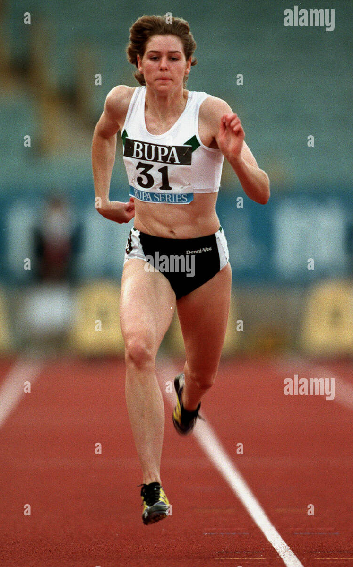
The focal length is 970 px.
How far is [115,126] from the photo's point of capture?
491cm

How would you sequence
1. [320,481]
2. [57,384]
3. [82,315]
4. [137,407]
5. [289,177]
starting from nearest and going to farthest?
1. [137,407]
2. [320,481]
3. [57,384]
4. [82,315]
5. [289,177]

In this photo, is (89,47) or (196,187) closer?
(196,187)

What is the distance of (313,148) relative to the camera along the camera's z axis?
694 inches

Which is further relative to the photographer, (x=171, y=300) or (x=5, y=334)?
(x=5, y=334)

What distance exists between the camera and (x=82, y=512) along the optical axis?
18.0ft

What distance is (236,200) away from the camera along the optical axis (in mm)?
14323

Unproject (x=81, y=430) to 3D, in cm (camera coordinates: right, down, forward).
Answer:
(-85, 132, 872)

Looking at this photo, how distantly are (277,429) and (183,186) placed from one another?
468 centimetres

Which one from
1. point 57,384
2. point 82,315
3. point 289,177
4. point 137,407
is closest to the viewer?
point 137,407

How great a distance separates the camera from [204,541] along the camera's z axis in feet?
15.6

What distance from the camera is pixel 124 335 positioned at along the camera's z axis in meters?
4.35

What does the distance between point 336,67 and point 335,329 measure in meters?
5.63

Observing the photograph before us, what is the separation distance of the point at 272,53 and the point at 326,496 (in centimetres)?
1299

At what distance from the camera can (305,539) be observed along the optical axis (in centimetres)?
477

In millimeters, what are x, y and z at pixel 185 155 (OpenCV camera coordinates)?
(44, -598, 4565)

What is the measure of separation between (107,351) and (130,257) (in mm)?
9464

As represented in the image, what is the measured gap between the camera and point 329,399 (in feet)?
35.4

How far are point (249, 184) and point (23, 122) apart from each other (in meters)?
13.4

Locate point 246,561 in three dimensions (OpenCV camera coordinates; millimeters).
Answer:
(309, 1224, 4295)

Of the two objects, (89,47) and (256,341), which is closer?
(256,341)

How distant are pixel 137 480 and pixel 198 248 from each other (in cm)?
233

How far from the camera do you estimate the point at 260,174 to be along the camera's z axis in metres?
4.46
